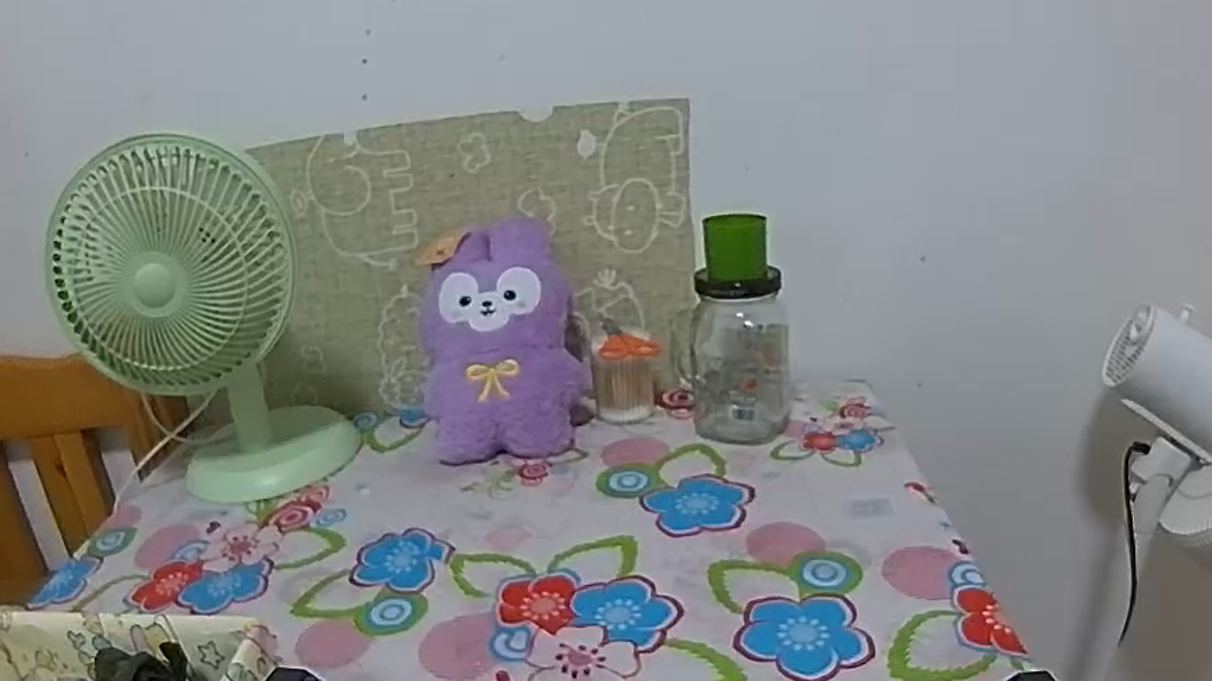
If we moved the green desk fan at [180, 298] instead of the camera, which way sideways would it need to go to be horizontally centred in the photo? right
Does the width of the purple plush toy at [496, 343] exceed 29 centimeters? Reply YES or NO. NO
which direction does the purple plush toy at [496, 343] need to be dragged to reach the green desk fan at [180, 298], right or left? left
